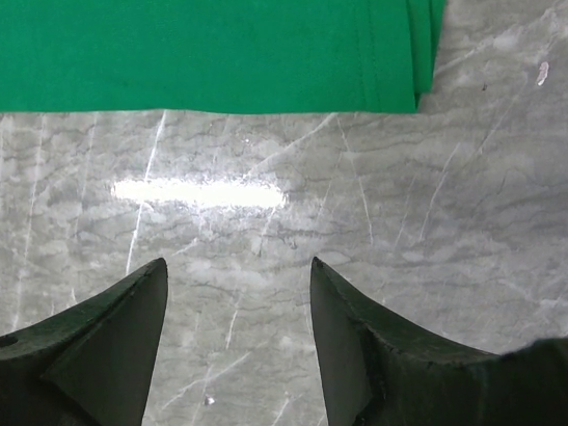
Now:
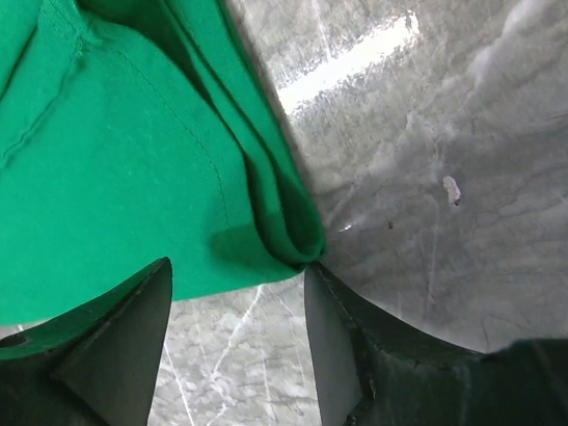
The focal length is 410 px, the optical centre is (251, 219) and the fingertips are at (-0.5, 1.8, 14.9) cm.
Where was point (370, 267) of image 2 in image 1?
[447, 118]
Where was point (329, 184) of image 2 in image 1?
[456, 43]
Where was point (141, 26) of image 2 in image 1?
out of view
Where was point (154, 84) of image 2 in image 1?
out of view
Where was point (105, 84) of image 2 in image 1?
out of view
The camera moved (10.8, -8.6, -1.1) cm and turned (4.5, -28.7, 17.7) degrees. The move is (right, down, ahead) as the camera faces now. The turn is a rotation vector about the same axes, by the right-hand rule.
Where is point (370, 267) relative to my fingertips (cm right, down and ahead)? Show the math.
Match in image 1: (447, 118)
Lens distortion: small
Without the rotation = (447, 118) rotated by (-4.5, 28.7, -17.7) degrees = (734, -8)
Shift in x = 734 - 370 = 364 px
Pixels from centre = 734 - 251 = 483 px
Depth = (focal length * move right - pixels from centre * move ahead) / shift = (410 * 10.8 - 483 * (-1.1)) / 364 = (4428 - (-531.3)) / 364 = 4959.3 / 364 = 13.6 cm
Right of the camera = (x - centre x) * depth / focal length = (370 - 251) * 13.6 / 410 = 3.9 cm
Down from the camera = (y - centre y) * depth / focal length = (267 - 219) * 13.6 / 410 = 1.6 cm
From the fingertips = (right, down, depth) - fingertips = (3.9, 1.6, 13.6) - (-0.5, 1.8, 14.9) = (4.4, -0.2, -1.3) cm
Between the fingers? maybe
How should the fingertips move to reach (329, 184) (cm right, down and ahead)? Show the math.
Match in image 1: (456, 43)
Lens distortion: small
Without the rotation = (456, 43) rotated by (-4.5, 28.7, -17.7) degrees = (704, -107)
Shift in x = 704 - 329 = 375 px
Pixels from centre = 704 - 251 = 453 px
Depth = (focal length * move right - pixels from centre * move ahead) / shift = (410 * 10.8 - 453 * (-1.1)) / 375 = (4428 - (-498.3)) / 375 = 4926.3 / 375 = 13.1 cm
Right of the camera = (x - centre x) * depth / focal length = (329 - 251) * 13.1 / 410 = 2.5 cm
Down from the camera = (y - centre y) * depth / focal length = (184 - 219) * 13.1 / 410 = -1.1 cm
From the fingertips = (right, down, depth) - fingertips = (2.5, -1.1, 13.1) - (-0.5, 1.8, 14.9) = (3.0, -2.9, -1.8) cm
Between the fingers? no
